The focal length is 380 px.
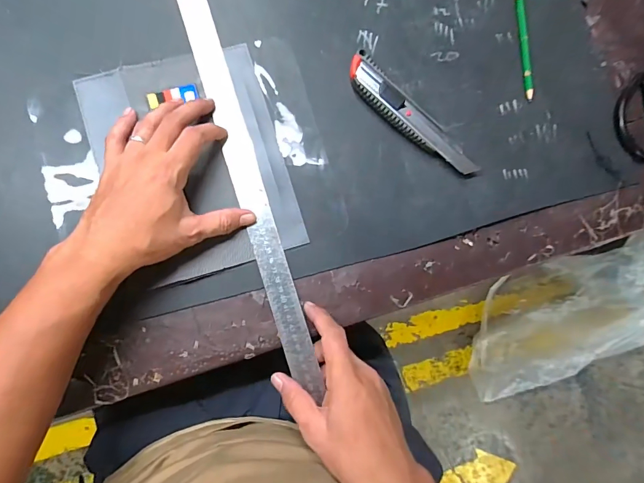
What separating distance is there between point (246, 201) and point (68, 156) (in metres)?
0.176

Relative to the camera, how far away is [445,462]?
3.873ft

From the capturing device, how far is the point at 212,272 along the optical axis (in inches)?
14.47

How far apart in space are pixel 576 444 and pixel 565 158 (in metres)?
1.221

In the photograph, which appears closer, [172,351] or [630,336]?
[172,351]

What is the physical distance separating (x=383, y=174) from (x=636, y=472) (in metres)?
1.548

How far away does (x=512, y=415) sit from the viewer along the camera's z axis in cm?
124.0

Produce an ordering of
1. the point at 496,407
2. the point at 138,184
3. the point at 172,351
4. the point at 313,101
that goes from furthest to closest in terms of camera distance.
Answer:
the point at 496,407 → the point at 313,101 → the point at 172,351 → the point at 138,184

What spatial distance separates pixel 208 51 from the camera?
1.269 ft

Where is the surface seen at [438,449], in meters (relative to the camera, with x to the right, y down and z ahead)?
(0.358, 0.642, 1.177)

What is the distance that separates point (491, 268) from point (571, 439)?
120.0 centimetres

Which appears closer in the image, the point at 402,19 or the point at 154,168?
the point at 154,168

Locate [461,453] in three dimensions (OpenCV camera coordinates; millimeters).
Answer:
(433, 663, 1191)

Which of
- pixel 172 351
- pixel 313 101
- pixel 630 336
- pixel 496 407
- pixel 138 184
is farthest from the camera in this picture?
pixel 496 407

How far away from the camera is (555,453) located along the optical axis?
4.007 ft

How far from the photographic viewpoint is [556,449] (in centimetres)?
122.1

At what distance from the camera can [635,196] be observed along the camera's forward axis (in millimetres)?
445

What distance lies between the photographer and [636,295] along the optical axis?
3.494 ft

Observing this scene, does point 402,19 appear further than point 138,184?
Yes

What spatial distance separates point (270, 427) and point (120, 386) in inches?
5.86

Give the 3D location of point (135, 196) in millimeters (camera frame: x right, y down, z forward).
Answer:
(-153, -37, 308)

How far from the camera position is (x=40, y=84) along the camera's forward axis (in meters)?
0.361

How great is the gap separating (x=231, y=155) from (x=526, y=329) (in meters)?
1.125
